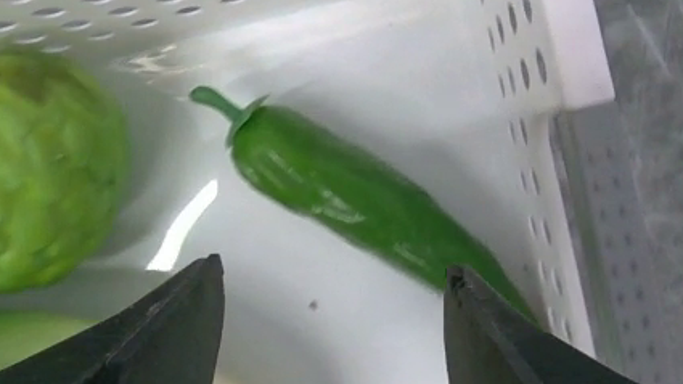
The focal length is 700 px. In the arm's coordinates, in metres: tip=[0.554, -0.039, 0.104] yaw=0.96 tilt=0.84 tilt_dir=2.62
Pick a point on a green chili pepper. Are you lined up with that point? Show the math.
Green chili pepper: pixel (299, 163)
Where the gripper would land if lowered straight down: (359, 241)
Error right in the image ≈ -0.018 m
Error up in the image ≈ 0.024 m
Image right, in the arm's axes = (cos(yaw), sin(yaw)) = (cos(0.96), sin(0.96)) = (0.574, 0.819)
Image up, in the arm's axes = (-sin(yaw), cos(yaw)) = (-0.819, 0.574)
Move = error right × image right + error up × image up = -0.018 × (0.574, 0.819) + 0.024 × (-0.819, 0.574) = (-0.030, -0.001) m
Target = tip + move = (0.554, -0.039) + (-0.030, -0.001) = (0.524, -0.040) m
Length of the move = √((-0.030)² + (-0.001)²) = 0.030 m
Lined up (within 0.02 m)? 0.030 ≥ 0.02, so no
